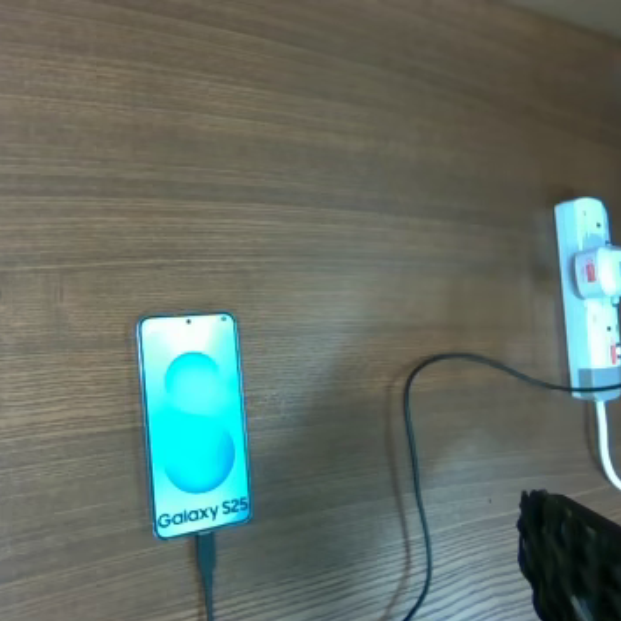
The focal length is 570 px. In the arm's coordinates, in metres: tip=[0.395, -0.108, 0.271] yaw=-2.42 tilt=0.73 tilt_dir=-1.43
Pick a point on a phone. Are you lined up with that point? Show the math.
Phone: at (192, 397)
Going straight down, the gripper lands at: (57, 428)
Error right in the picture: about 0.084 m
Error up in the picture: about 0.020 m
Picture right, in the arm's axes = (cos(yaw), sin(yaw)) = (cos(-2.42), sin(-2.42)) = (-0.751, -0.661)
Picture up, in the arm's axes = (-sin(yaw), cos(yaw)) = (0.661, -0.751)
Move = error right * picture right + error up * picture up = 0.084 * (-0.751, -0.661) + 0.020 * (0.661, -0.751) = (-0.050, -0.071) m
Goal = tip + move = (0.395, -0.108) + (-0.050, -0.071) = (0.345, -0.179) m
Length of the move = sqrt((-0.050)^2 + (-0.071)^2) = 0.087 m
Lined up (within 0.02 m)? 0.087 >= 0.02, so no
